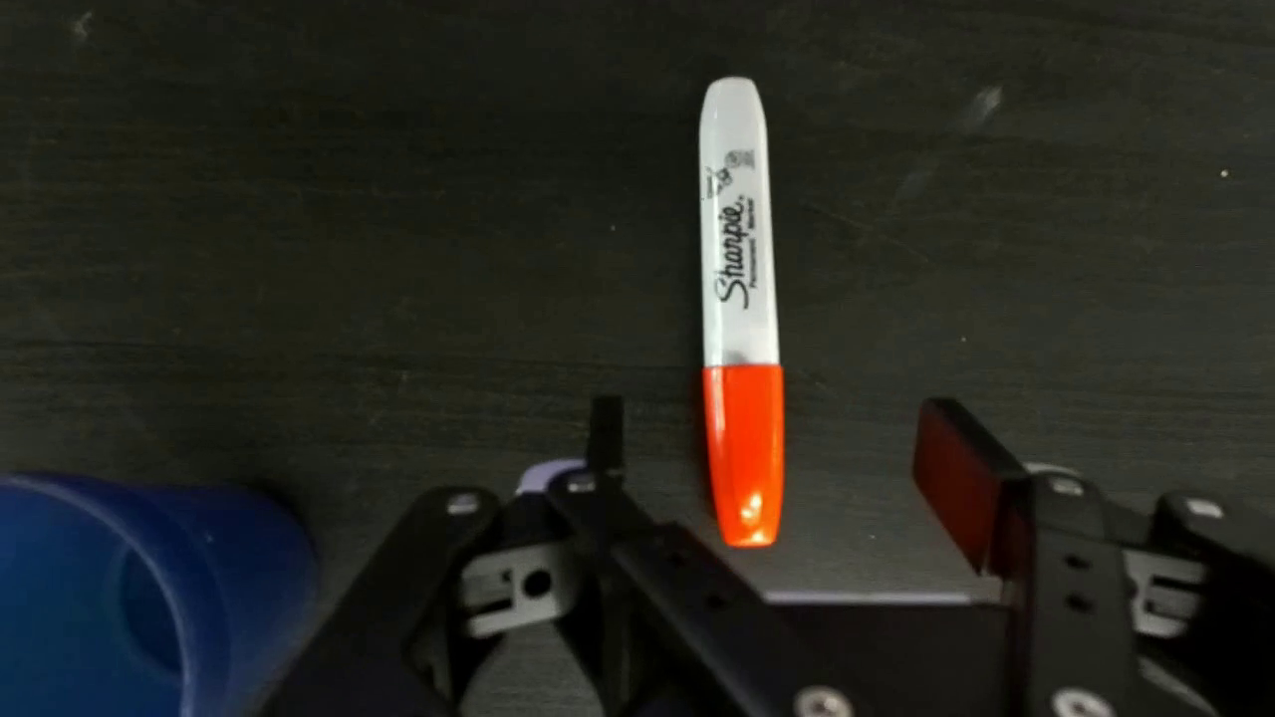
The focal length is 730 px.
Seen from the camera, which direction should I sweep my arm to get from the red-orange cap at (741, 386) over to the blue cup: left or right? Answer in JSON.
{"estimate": "left"}
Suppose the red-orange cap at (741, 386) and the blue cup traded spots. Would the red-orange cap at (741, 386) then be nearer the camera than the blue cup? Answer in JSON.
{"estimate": "yes"}
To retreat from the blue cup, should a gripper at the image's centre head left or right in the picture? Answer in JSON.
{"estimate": "right"}
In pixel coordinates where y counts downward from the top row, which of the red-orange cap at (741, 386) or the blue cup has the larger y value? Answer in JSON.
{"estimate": "the blue cup"}
